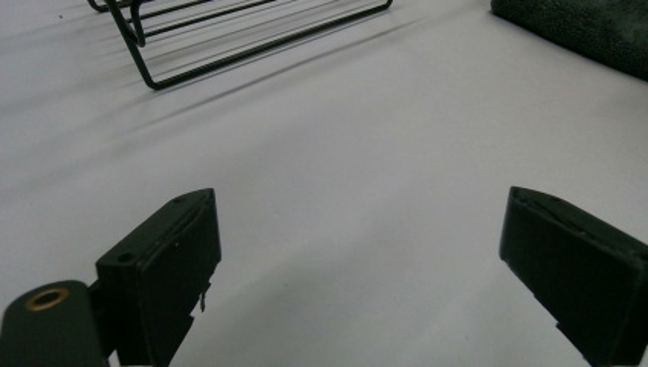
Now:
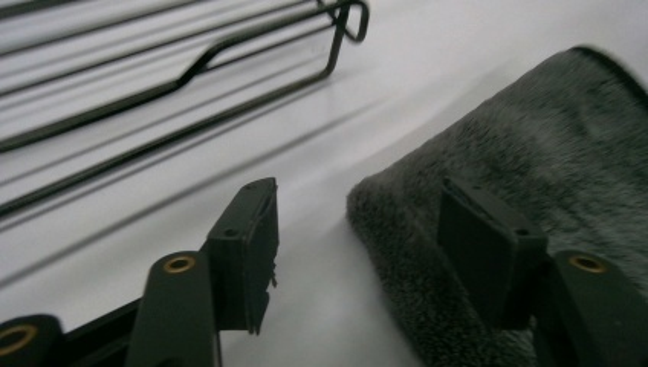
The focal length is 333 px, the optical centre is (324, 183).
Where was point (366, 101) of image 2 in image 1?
[413, 19]
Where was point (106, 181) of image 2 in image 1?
[276, 53]
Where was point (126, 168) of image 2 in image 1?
[285, 48]
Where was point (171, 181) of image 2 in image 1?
[312, 52]
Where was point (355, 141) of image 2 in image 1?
[412, 35]
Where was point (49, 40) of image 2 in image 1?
out of view
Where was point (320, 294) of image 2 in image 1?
[411, 93]
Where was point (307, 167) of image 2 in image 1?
[388, 46]
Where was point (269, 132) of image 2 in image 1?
[360, 32]
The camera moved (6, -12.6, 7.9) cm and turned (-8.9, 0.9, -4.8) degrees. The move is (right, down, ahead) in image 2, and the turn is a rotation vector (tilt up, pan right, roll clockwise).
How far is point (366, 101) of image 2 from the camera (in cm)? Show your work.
In image 1: (413, 19)
Lens distortion: small
With the camera's turn undone = (413, 19) rotated by (8.9, -0.9, 4.8) degrees = (432, -41)
Shift in y = -41 - 101 = -142 px
Pixels from centre = -41 - 183 = -224 px
Depth = (focal length · move down - pixels from centre · move ahead) / shift = (333 · (-12.6) - (-224) · 7.9) / (-142) = (-4195.8 - (-1769.6)) / (-142) = -2426.2 / (-142) = 17.1 cm
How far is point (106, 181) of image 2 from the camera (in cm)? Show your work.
In image 1: (276, 53)
Lens distortion: small
With the camera's turn undone = (276, 53) rotated by (8.9, -0.9, 4.8) degrees = (281, -16)
Shift in y = -16 - 181 = -197 px
Pixels from centre = -16 - 183 = -199 px
Depth = (focal length · move down - pixels from centre · move ahead) / shift = (333 · (-12.6) - (-199) · 7.9) / (-197) = (-4195.8 - (-1572.1)) / (-197) = -2623.7 / (-197) = 13.3 cm
